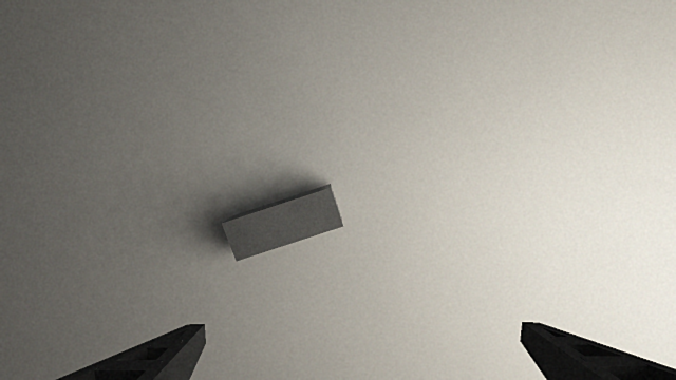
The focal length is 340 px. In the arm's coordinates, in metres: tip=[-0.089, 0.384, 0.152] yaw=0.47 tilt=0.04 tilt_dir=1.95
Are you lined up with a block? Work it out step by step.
Block: at (283, 222)
Spot straight below the gripper: (345, 227)
Error right in the image ≈ -0.038 m
Error up in the image ≈ 0.008 m
Image right, in the arm's axes = (cos(yaw), sin(yaw)) = (cos(0.47), sin(0.47)) = (0.892, 0.453)
Image up, in the arm's axes = (-sin(yaw), cos(yaw)) = (-0.453, 0.892)
Move = error right × image right + error up × image up = -0.038 × (0.892, 0.453) + 0.008 × (-0.453, 0.892) = (-0.038, -0.010) m
New position = tip + move = (-0.089, 0.384) + (-0.038, -0.010) = (-0.127, 0.374) m
Distance to move = √((-0.038)² + (-0.010)²) = 0.039 m
Lined up (within 0.02 m)? 0.039 ≥ 0.02, so no
